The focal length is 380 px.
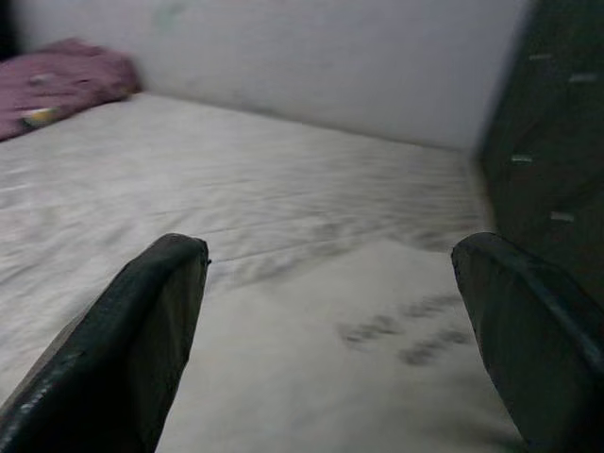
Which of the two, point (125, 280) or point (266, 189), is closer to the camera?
point (125, 280)

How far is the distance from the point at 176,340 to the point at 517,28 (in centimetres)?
119.5

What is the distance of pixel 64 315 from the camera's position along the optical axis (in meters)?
0.542

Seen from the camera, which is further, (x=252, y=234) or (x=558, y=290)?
(x=252, y=234)

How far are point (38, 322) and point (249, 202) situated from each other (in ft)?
1.443

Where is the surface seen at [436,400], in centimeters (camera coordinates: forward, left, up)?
(32.7, -11.4, -15.1)

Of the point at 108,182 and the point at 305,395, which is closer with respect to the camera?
the point at 305,395

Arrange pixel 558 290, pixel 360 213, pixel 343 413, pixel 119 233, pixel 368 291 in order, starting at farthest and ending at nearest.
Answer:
pixel 360 213 → pixel 119 233 → pixel 368 291 → pixel 343 413 → pixel 558 290

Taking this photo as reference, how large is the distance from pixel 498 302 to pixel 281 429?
0.247m

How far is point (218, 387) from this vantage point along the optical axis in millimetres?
301

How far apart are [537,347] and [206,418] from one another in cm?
26.8

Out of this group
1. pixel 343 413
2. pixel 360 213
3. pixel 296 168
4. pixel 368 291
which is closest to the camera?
pixel 343 413

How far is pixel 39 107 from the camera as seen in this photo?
1.129m

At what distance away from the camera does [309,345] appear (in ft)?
1.111

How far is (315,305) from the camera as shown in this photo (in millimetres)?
386

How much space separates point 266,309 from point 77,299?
0.351m

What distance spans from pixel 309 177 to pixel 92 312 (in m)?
0.906

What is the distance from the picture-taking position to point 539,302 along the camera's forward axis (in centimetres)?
6.8

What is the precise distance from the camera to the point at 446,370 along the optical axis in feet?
1.140

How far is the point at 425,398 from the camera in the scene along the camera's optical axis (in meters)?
0.324

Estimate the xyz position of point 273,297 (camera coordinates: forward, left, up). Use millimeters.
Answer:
(404, 30, -79)

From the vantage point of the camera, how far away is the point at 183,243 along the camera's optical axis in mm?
92

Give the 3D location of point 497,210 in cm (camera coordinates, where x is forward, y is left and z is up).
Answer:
(83.0, -42.2, 2.5)
